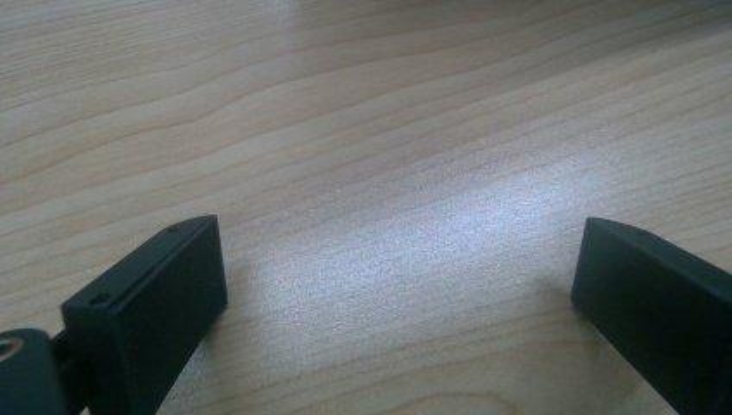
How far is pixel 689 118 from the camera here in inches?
6.20

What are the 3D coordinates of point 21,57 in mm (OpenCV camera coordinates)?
(-163, -71, 177)

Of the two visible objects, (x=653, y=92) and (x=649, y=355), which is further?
(x=653, y=92)

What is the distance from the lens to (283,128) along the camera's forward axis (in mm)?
157

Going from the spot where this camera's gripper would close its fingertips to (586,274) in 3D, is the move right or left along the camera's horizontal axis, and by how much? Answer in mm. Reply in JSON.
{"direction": "right", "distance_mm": 47}

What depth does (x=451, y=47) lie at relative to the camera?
0.587 feet

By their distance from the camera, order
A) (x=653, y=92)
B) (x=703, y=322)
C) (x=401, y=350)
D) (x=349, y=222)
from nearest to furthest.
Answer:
1. (x=703, y=322)
2. (x=401, y=350)
3. (x=349, y=222)
4. (x=653, y=92)

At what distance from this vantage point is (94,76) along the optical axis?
171 mm

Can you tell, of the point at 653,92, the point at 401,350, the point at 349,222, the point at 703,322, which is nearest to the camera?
the point at 703,322

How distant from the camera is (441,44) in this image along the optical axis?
18.0 centimetres

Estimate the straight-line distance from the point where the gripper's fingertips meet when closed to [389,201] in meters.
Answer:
0.028

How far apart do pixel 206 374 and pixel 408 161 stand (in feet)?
0.331

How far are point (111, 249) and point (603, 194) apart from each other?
0.181 m

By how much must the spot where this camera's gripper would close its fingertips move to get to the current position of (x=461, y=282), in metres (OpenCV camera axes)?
(0.023, 0.017, 0.012)

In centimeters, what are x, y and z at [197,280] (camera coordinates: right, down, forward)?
(-3.7, 1.6, 8.2)

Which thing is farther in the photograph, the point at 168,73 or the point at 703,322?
the point at 168,73

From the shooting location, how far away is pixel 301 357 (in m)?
0.115

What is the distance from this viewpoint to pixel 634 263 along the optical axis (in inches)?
3.13

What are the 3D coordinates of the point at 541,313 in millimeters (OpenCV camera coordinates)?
(56, 34, 120)

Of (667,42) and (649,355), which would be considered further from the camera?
(667,42)

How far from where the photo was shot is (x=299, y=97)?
0.165 meters

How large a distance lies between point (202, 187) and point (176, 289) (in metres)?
0.077

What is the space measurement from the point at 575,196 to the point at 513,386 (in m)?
0.074

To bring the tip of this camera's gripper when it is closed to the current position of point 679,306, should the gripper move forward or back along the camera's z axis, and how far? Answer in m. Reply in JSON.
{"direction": "back", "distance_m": 0.044}

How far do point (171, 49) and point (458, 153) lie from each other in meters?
0.144

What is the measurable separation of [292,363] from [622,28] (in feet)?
0.703

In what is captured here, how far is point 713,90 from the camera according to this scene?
0.165 metres
